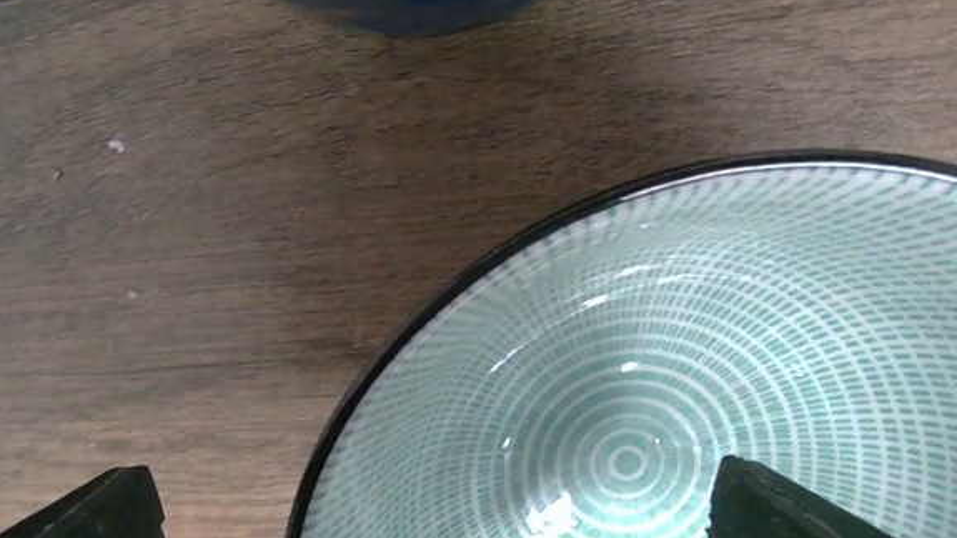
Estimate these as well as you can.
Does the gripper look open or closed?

The gripper looks open, with its two dark fingers well apart.

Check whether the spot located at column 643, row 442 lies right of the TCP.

yes

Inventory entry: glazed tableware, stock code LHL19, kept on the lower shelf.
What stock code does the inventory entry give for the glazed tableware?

The stock code given is LHL19.

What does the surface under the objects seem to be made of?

Wood, or a wood-look material

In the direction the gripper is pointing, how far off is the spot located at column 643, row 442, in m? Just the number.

0.031

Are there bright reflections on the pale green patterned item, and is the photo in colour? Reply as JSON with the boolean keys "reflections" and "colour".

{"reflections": true, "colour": true}

